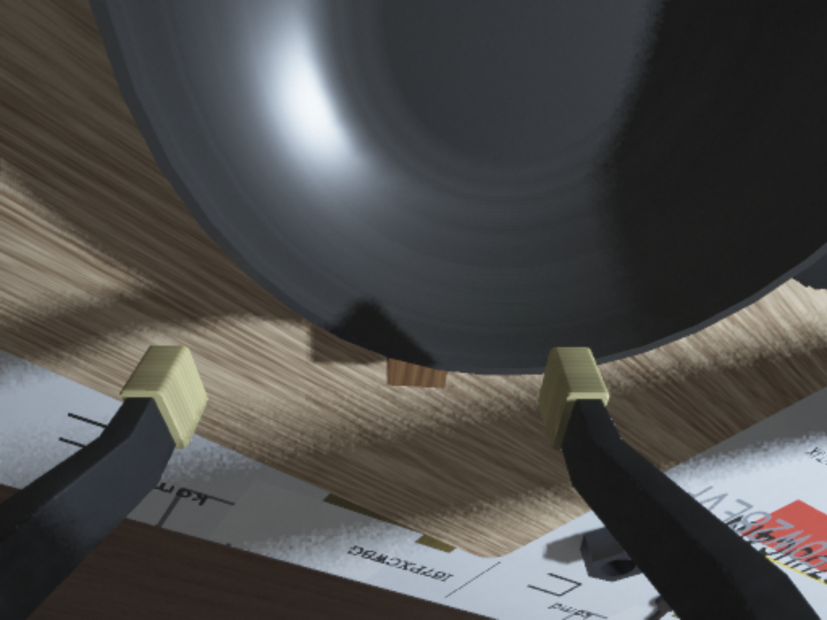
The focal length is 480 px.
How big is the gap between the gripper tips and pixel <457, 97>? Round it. roughly 8 cm
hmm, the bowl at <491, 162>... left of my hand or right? right
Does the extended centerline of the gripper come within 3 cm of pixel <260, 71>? nope
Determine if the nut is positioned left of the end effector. nope
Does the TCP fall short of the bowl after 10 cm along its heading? nope
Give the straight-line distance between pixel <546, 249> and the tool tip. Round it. roughly 7 cm
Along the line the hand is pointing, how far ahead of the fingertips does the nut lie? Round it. roughly 5 cm
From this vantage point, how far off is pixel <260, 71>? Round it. roughly 12 cm
